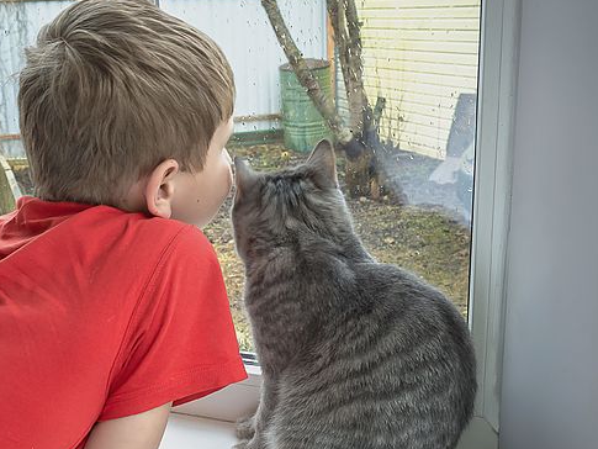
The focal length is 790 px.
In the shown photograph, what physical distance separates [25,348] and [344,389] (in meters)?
0.40

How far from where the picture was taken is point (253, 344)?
118cm

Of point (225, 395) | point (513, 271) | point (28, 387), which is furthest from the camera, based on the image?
point (225, 395)

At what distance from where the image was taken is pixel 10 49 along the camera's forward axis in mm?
1361

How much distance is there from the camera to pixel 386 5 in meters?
1.14

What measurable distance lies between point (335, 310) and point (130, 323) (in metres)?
0.28

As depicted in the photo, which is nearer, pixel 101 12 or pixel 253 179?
pixel 101 12

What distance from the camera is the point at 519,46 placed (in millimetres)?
1056

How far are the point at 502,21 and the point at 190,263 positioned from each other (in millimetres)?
527

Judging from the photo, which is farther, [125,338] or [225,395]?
[225,395]

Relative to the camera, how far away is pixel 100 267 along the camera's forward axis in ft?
2.95

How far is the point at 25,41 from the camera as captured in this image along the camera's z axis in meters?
1.34

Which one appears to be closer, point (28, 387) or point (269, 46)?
point (28, 387)

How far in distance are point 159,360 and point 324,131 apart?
19.3 inches

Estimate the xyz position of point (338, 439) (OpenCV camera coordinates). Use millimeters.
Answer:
(51, 278, 1008)

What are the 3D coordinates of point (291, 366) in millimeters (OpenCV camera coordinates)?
(-10, 195, 1071)

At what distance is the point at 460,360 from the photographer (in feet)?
3.43

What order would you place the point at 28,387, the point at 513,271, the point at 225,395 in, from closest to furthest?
the point at 28,387 < the point at 513,271 < the point at 225,395

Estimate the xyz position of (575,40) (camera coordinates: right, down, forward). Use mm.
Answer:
(322, -214, 936)

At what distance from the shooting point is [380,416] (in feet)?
3.28

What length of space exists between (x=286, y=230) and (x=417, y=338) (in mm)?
233

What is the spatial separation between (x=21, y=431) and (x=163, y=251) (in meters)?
0.25

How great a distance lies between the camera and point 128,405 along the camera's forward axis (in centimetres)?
90
